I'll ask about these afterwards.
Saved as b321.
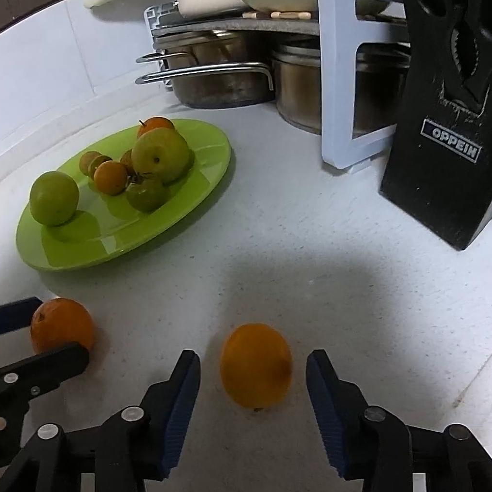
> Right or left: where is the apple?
Left
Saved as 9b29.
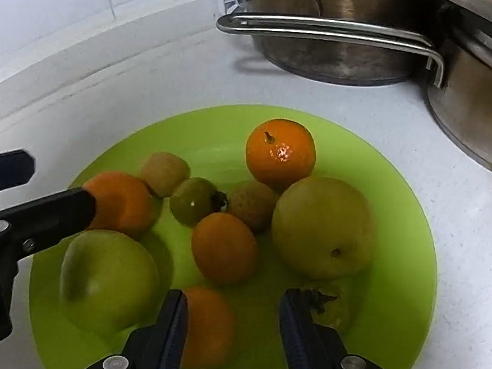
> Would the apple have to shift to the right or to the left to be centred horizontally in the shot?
Left
